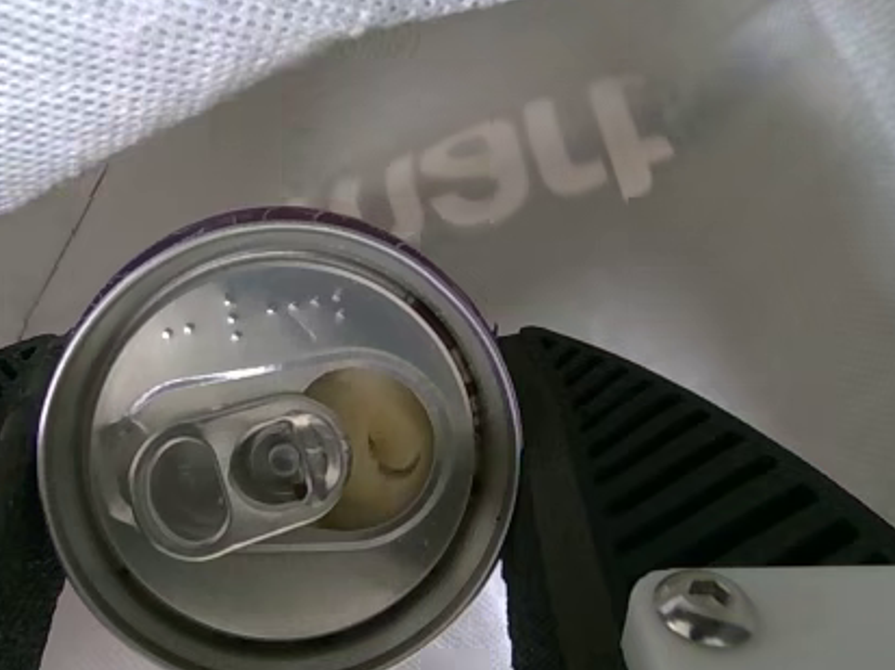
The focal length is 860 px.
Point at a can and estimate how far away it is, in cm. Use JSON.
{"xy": [252, 588], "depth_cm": 9.7}
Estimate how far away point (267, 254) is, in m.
0.10
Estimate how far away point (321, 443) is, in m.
0.09
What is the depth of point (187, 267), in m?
0.10
